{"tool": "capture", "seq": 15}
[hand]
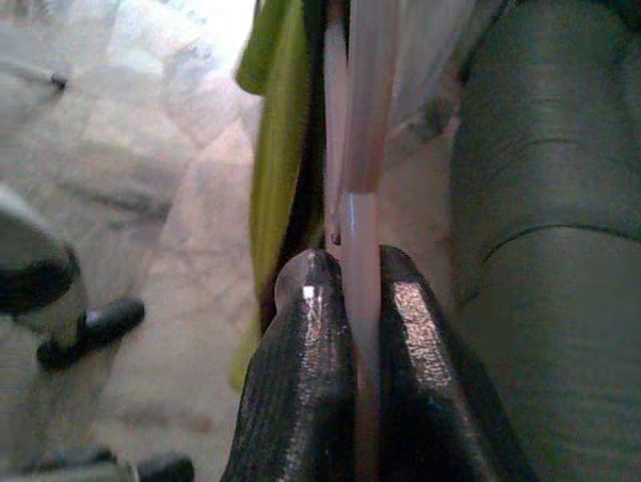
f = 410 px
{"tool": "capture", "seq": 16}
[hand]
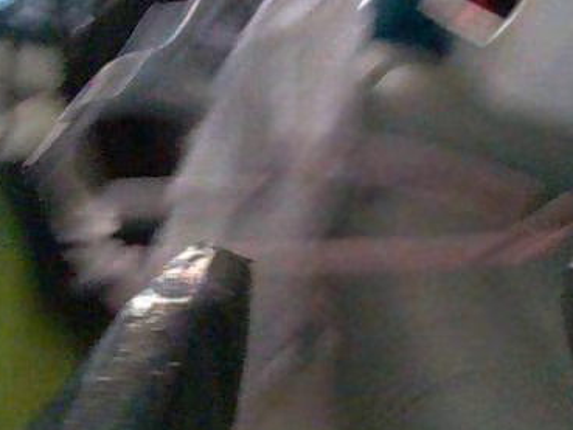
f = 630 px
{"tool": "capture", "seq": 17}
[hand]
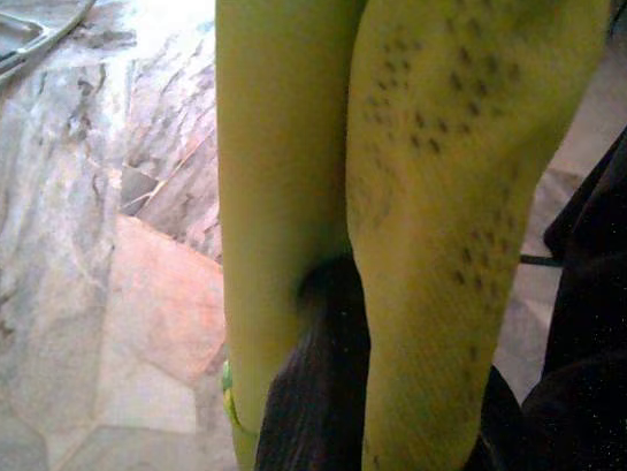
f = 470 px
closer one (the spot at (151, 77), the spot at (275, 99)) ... the spot at (275, 99)
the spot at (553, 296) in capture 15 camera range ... 19 inches
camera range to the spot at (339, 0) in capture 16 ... 34 inches
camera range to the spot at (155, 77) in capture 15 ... 43 inches
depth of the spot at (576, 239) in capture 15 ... 20 inches
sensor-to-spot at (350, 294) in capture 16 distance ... 37 inches
